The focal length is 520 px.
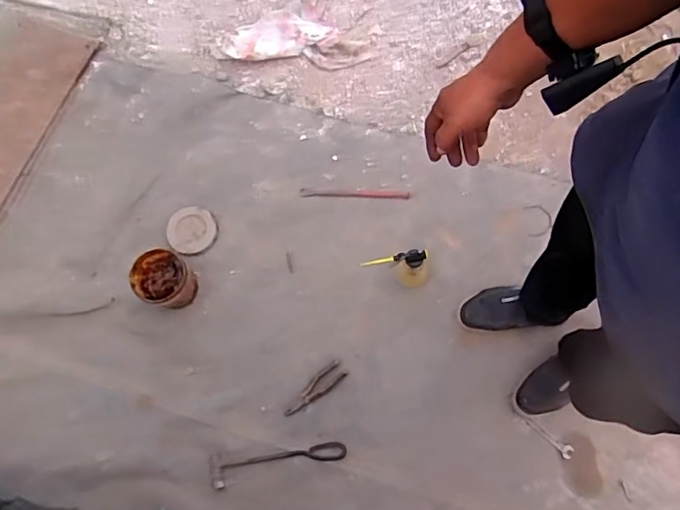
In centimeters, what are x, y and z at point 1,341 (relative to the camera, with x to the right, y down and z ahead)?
(-78.9, 20.1, 128.0)

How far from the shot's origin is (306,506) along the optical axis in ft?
3.751

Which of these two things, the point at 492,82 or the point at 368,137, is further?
the point at 368,137

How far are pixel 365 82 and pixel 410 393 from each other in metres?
0.819

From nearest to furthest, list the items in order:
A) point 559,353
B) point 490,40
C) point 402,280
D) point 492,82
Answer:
1. point 492,82
2. point 559,353
3. point 402,280
4. point 490,40

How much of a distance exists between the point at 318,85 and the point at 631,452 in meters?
1.189

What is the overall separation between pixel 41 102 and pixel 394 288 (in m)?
1.108

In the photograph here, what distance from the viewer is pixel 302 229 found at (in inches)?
51.99

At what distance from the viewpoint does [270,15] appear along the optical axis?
1.463 m

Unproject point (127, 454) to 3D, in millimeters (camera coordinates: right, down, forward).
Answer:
(-465, 438, 1185)

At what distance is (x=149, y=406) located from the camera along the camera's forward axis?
1.214 meters

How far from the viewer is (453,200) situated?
1303mm

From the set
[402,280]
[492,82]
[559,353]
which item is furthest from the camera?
[402,280]

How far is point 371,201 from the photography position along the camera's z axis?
131.9cm

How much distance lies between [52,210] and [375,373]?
91.8 centimetres

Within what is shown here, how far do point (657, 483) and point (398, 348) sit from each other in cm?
64.2

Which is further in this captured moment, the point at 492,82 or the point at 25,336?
the point at 25,336

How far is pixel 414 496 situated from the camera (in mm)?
1143

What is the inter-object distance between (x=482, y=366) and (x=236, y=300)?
604mm

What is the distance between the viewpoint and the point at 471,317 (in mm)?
1219

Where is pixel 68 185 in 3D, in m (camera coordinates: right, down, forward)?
(-0.692, -0.178, 1.393)

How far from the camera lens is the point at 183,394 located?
1.218 metres
